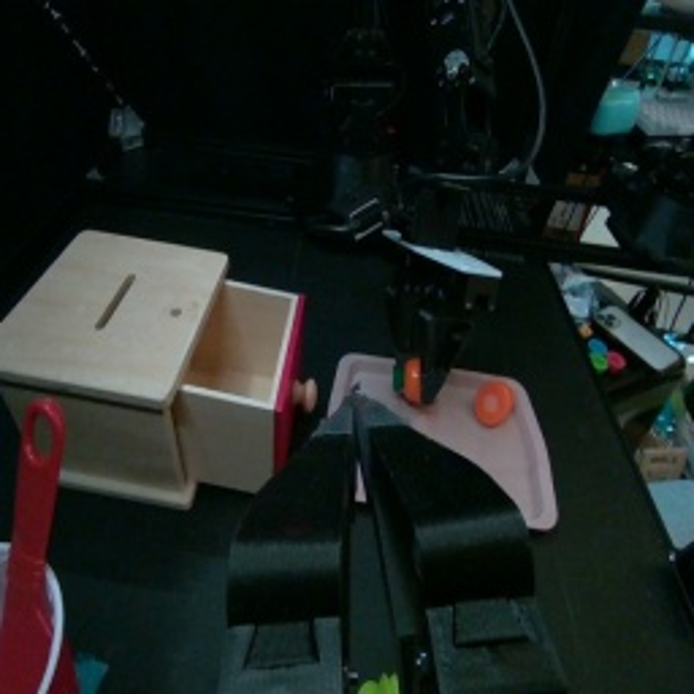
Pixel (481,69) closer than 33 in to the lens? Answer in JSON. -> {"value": true}
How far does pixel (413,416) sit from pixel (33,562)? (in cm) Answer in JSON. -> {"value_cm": 38.2}
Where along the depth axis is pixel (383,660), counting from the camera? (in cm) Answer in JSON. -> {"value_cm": 34.2}
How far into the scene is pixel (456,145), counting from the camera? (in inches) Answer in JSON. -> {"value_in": 15.2}
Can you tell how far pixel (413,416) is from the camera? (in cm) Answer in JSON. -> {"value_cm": 50.7}
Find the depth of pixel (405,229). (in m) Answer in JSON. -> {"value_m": 0.401}
